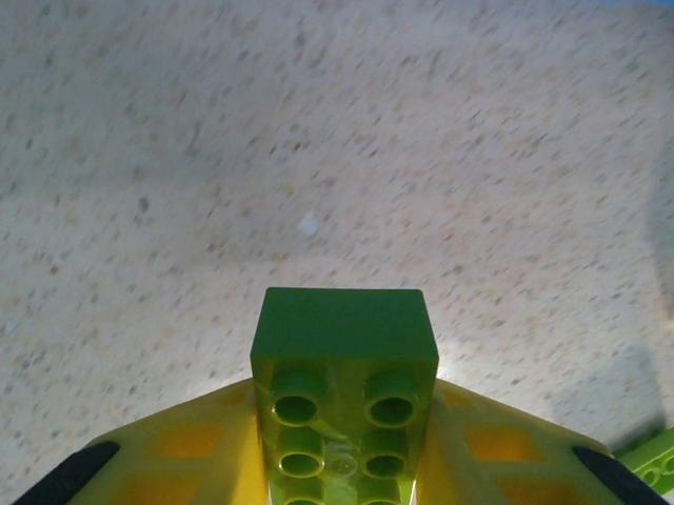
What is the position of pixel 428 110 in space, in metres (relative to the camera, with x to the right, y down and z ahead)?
(0.038, -0.059, 0.171)

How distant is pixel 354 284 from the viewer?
0.180m

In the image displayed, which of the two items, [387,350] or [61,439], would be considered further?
[61,439]

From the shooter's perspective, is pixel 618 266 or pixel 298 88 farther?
pixel 618 266

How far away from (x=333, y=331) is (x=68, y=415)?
0.498 feet

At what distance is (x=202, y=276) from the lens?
0.165m

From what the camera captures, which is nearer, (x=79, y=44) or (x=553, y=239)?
(x=79, y=44)

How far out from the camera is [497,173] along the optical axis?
18.4 centimetres

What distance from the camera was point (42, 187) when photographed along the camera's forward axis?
0.476 feet

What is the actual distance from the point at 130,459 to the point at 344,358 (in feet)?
0.115

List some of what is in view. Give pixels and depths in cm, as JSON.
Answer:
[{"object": "lime green brick", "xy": [344, 368], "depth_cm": 6.8}]

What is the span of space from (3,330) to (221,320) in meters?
0.079

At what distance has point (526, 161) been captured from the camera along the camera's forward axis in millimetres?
186

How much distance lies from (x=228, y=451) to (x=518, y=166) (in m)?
0.173

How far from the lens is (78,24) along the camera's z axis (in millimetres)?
137

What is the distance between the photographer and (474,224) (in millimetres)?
187

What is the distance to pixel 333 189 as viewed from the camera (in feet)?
0.555

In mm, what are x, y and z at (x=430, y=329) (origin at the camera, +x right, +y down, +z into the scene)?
(17, 14, 74)
